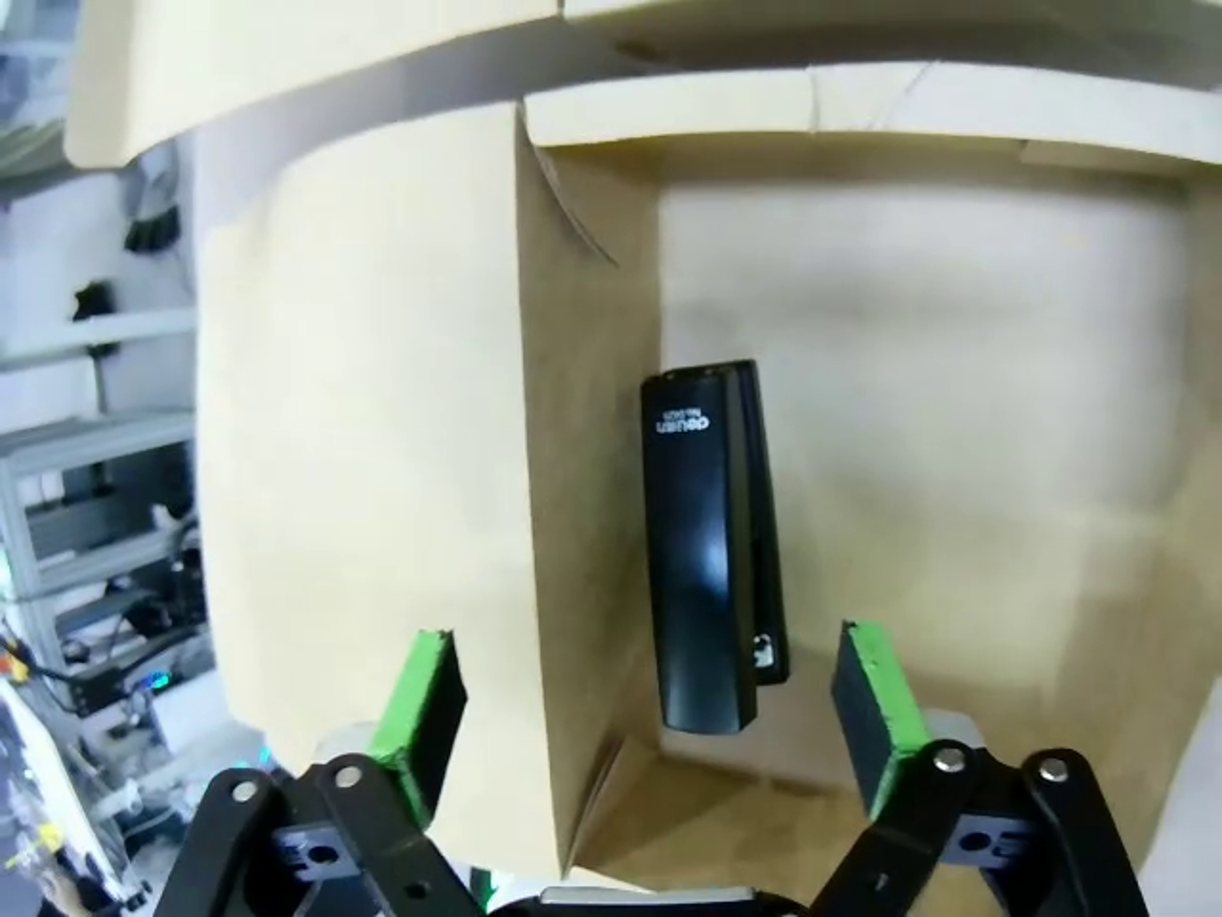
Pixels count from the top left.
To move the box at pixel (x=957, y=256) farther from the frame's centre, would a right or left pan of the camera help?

left

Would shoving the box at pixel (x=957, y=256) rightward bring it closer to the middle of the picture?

no

